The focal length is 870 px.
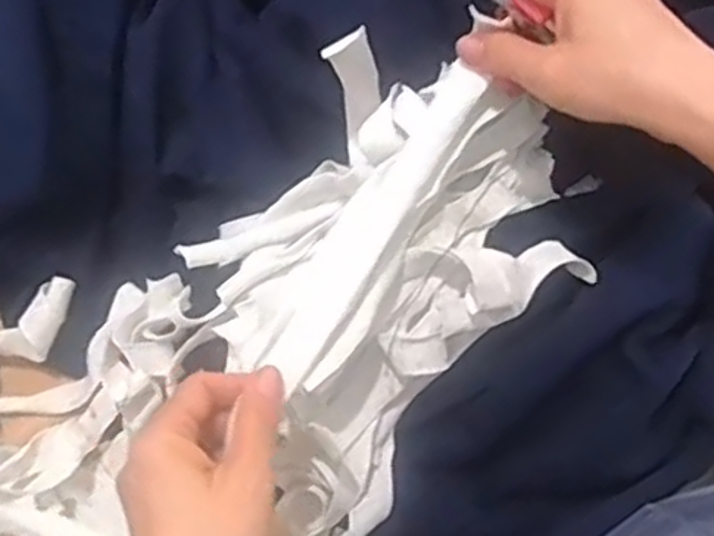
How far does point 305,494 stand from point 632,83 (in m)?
0.255

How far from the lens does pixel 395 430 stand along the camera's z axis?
468 mm

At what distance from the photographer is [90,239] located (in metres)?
0.495

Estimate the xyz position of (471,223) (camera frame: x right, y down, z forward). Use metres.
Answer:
(0.059, -0.023, 0.442)

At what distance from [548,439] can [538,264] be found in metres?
0.095

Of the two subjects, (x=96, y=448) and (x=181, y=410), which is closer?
(x=181, y=410)

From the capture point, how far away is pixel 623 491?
45.7cm

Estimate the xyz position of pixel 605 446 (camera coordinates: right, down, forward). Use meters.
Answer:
(0.131, 0.094, 0.457)

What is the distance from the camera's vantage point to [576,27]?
14.76 inches

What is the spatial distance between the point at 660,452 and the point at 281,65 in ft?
0.951

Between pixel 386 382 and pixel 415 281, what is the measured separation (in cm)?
5.6

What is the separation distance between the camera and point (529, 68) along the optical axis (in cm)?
38.2

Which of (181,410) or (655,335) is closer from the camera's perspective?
(181,410)

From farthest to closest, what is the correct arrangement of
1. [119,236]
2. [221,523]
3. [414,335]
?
1. [119,236]
2. [414,335]
3. [221,523]

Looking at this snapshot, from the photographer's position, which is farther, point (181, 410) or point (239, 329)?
point (239, 329)

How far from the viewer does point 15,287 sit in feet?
1.666

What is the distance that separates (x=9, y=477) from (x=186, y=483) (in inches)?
7.23

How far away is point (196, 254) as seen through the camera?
468 mm

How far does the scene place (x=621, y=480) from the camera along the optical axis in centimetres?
45.6

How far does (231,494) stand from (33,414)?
0.209 m

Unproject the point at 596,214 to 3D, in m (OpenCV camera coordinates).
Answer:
(0.131, -0.029, 0.476)

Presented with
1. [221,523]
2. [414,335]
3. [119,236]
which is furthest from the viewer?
[119,236]

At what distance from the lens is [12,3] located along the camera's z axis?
1.457 ft
